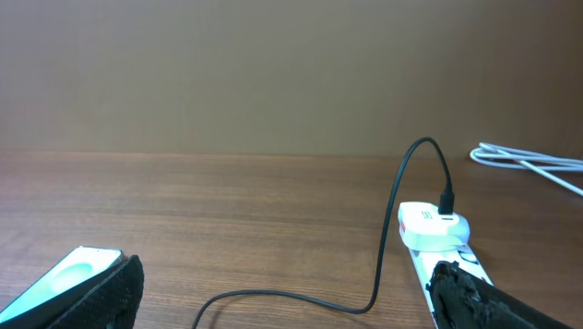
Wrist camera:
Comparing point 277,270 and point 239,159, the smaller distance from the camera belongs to point 277,270.
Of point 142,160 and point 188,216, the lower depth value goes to point 188,216.
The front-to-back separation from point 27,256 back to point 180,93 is 239 millimetres.
